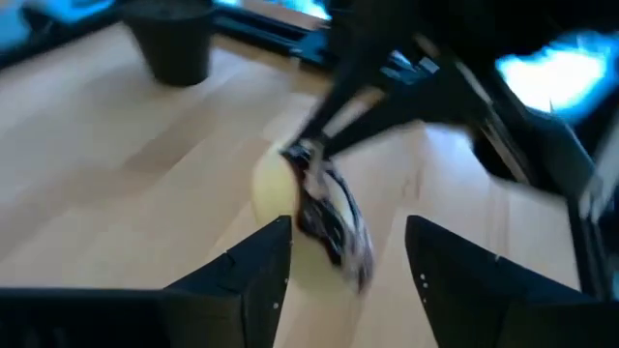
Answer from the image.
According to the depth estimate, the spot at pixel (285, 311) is 0.26 metres from the camera.
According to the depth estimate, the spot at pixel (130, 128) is 0.37 metres from the camera.
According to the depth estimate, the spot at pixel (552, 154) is 0.14 metres from the camera.
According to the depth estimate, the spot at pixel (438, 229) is 0.09 metres from the camera.
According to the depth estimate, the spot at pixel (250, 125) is 0.40 metres from the camera.
